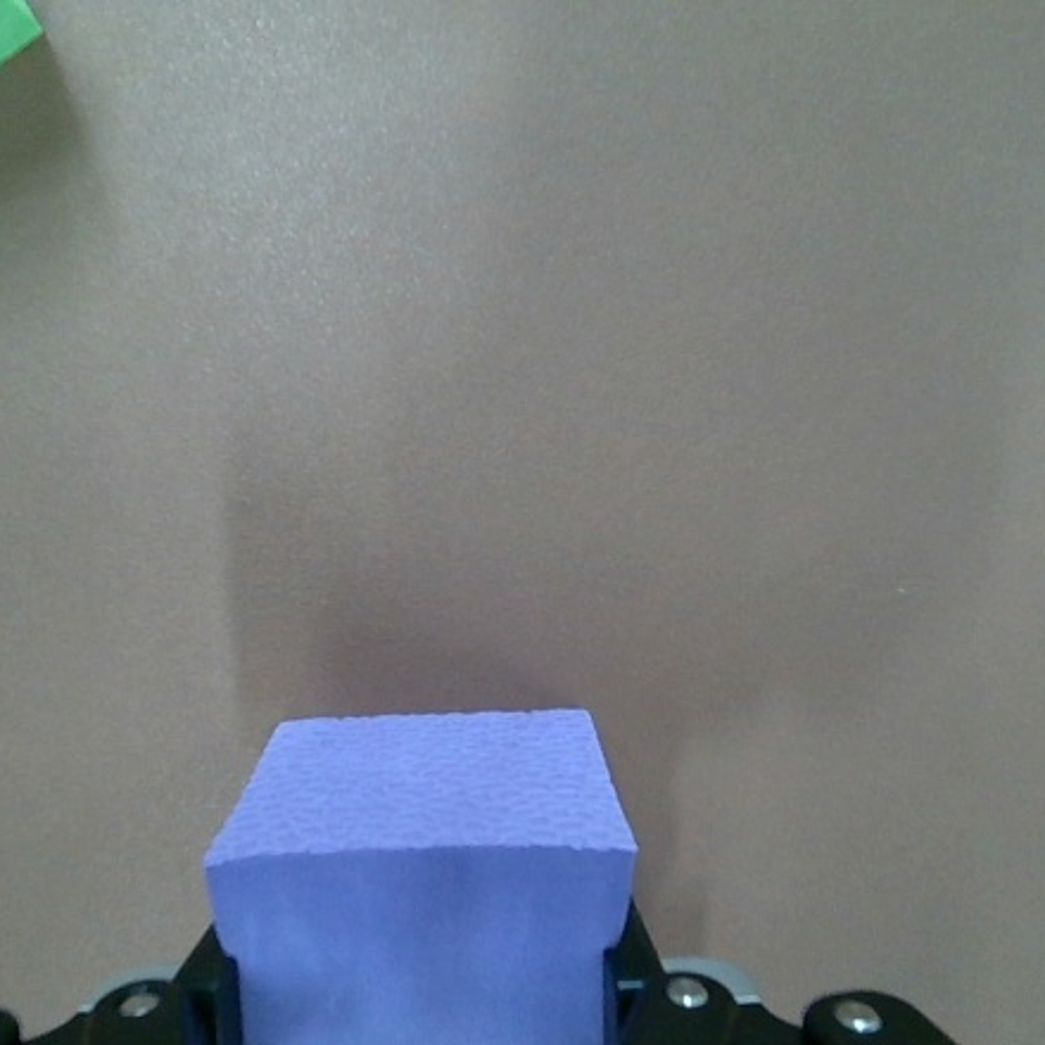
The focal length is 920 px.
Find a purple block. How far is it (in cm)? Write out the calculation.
Pixel: (419, 877)
Edges: (217, 925), (621, 925)
Apparent span = 621 - 217 = 404 px
Real span ≈ 5.3 cm
Depth = focal length · real span / apparent span = 920 · 5.3 / 404 = 12.1 cm
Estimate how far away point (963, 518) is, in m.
0.178
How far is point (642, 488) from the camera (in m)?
0.176
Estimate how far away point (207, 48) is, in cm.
16.3
